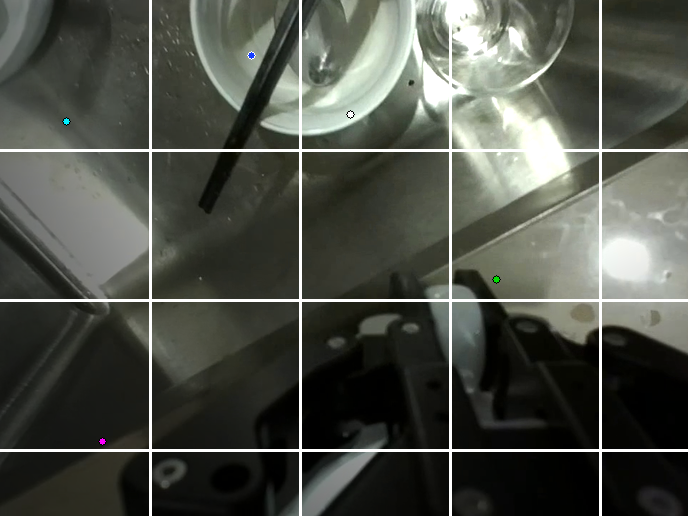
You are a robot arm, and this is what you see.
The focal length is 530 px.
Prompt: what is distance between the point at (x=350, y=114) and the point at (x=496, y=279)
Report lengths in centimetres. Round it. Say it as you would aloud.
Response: Thirteen centimetres

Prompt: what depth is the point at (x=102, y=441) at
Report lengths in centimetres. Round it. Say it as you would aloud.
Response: Twenty-three centimetres

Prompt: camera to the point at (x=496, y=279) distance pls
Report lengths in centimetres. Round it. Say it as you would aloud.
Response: Twenty centimetres

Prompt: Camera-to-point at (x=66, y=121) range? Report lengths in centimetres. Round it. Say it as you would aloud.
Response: Thirty-six centimetres

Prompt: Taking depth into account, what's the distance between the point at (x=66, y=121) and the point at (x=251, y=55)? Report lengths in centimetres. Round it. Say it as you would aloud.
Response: Fourteen centimetres

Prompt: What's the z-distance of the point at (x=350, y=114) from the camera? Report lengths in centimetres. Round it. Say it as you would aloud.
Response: Twenty-eight centimetres

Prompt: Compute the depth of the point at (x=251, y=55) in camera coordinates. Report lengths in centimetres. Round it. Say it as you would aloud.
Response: Thirty-one centimetres

